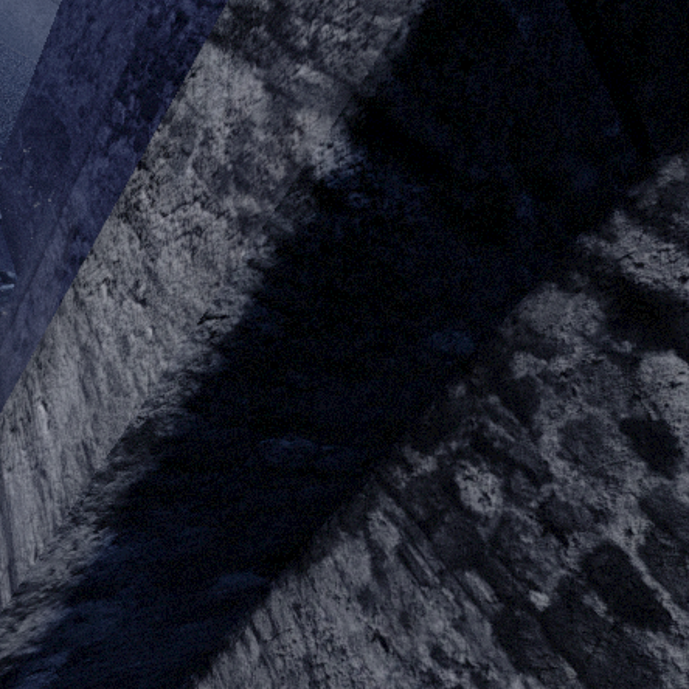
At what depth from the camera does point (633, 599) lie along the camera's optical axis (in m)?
1.27

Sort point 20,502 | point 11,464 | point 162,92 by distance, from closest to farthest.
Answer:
point 20,502 → point 11,464 → point 162,92

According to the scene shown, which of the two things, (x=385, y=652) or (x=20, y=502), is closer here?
(x=20, y=502)

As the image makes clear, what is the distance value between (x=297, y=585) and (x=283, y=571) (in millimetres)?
93

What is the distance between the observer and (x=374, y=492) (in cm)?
182

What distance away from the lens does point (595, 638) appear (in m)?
1.30

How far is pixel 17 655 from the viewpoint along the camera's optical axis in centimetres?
140

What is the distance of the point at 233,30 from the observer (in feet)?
3.90

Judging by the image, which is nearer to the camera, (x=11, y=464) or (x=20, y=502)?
(x=20, y=502)

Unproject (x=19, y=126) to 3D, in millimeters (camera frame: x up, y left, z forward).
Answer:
(4004, 6033, 9089)

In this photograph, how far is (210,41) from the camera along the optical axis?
4.10ft

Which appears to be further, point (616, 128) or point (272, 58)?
point (616, 128)

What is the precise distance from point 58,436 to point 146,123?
329 centimetres

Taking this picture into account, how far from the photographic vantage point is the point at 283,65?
1.02 meters

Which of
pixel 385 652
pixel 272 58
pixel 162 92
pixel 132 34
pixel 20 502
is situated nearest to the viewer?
pixel 272 58

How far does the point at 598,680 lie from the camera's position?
1.27 m

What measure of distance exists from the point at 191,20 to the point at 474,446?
368 cm

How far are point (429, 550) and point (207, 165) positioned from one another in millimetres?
1339

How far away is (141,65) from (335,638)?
4398mm

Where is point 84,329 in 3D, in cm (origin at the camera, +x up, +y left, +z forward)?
(4, 71, 131)

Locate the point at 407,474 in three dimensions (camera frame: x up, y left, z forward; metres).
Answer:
(-0.46, -0.22, 1.75)

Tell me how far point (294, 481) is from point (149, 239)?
0.87m

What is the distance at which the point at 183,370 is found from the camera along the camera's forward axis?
3.44 ft
